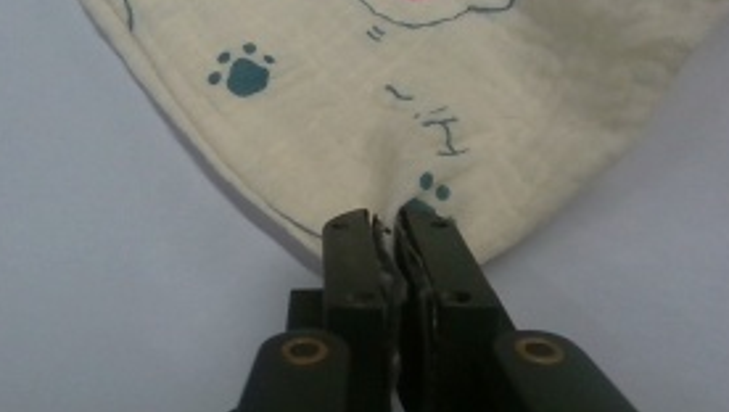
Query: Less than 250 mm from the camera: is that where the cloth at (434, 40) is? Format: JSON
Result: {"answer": true}
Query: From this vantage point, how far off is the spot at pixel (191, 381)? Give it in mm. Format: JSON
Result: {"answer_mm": 111}
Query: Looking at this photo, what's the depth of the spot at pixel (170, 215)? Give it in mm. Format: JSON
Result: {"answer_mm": 125}
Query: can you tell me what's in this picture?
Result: a black two-fingered gripper is at the edge of a cream cloth printed with dark teal paw prints, lying on a pale surface.
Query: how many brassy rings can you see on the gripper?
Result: two
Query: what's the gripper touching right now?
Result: a cream cloth with a printed pattern
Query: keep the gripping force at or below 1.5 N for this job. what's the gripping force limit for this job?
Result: the gripping force limit is 1.5 N.
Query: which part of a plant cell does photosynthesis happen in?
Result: the chloroplasts
